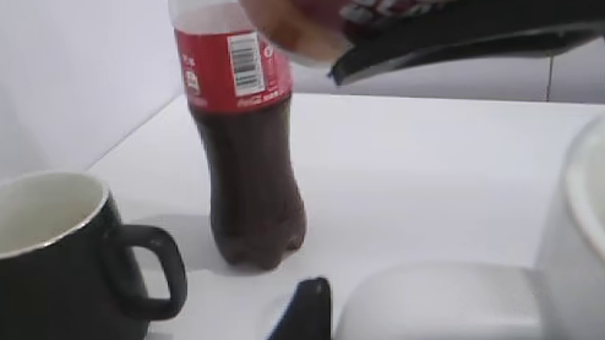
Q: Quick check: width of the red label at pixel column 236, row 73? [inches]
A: 2.3 inches
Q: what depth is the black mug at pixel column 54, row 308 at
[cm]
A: 28.0 centimeters
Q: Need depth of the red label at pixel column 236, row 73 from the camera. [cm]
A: 31.6 centimeters
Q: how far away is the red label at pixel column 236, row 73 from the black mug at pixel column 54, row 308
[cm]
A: 14.3 centimeters
